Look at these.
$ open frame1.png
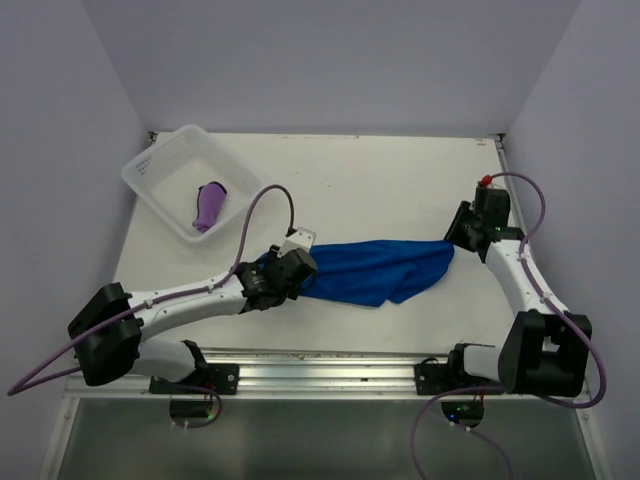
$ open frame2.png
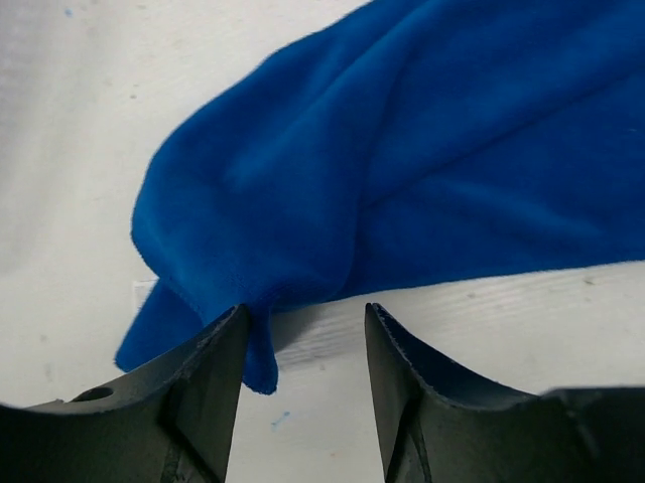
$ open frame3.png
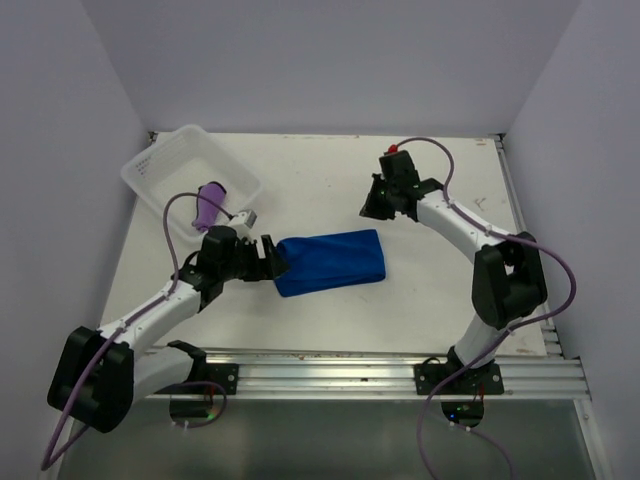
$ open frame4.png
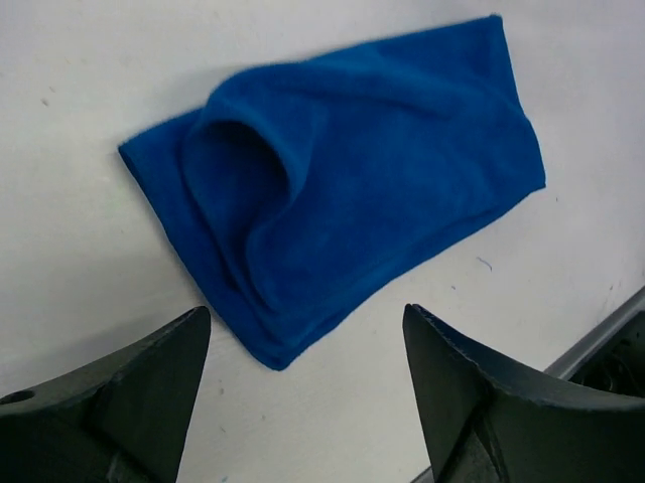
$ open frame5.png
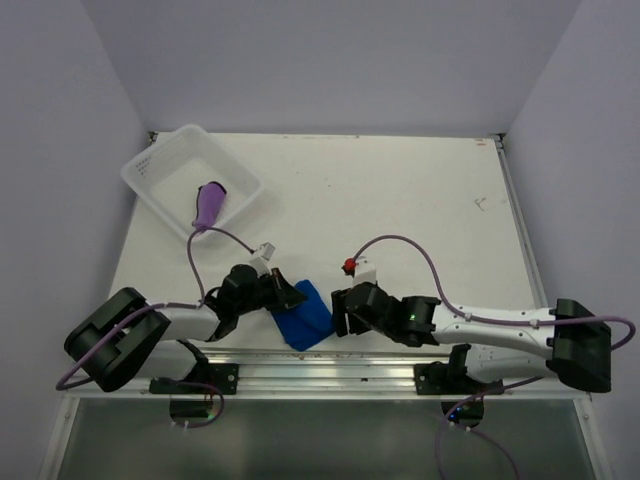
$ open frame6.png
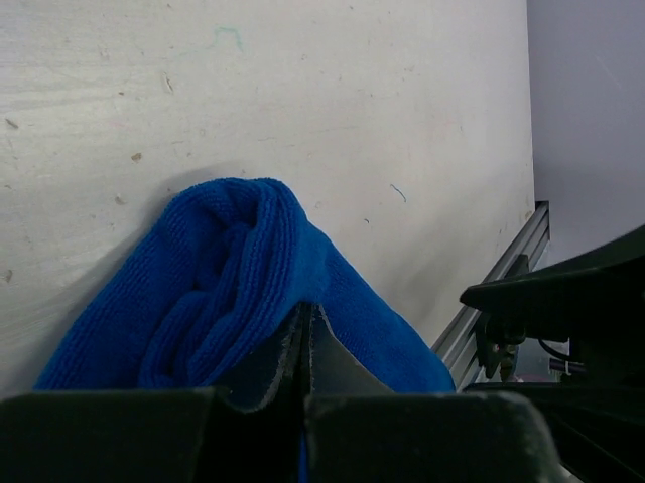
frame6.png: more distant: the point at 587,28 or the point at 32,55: the point at 587,28
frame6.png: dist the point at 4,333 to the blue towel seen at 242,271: 63 millimeters
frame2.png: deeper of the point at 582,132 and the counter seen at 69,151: the counter seen at 69,151
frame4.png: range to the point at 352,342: 256 millimeters
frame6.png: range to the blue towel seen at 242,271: 122 millimeters
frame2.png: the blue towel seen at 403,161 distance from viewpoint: 192 millimeters
